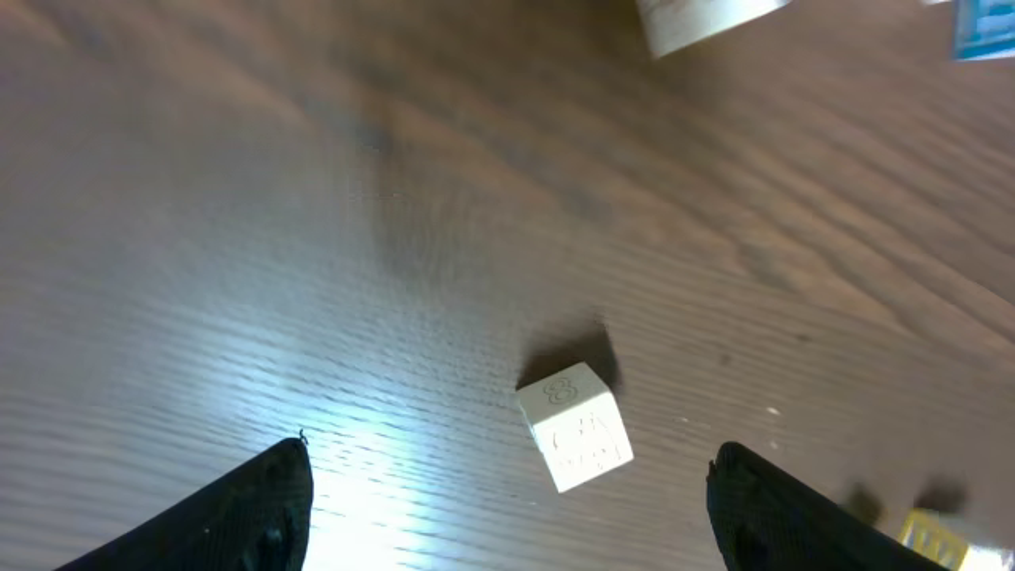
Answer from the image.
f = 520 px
will need to grip the block seen at (568, 403), how wide is it
(in centimetres) Number only. 3.0
